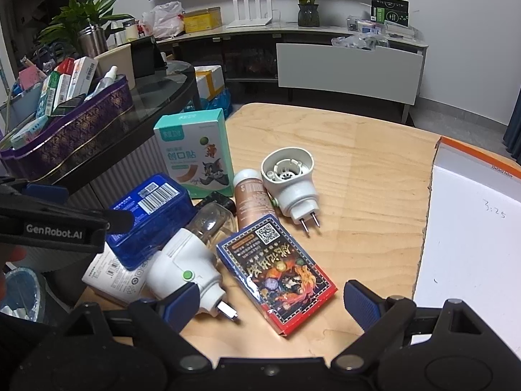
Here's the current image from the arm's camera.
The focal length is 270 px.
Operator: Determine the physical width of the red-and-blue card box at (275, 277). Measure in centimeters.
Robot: 6.0 cm.
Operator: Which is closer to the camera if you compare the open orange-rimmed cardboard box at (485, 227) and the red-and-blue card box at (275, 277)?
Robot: The red-and-blue card box.
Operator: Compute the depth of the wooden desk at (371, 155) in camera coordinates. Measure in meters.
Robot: 0.356 m.
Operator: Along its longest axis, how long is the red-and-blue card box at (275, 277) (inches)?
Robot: 3.6 in.
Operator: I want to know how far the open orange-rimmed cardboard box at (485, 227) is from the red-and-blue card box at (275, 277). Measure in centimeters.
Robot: 26.7 cm.
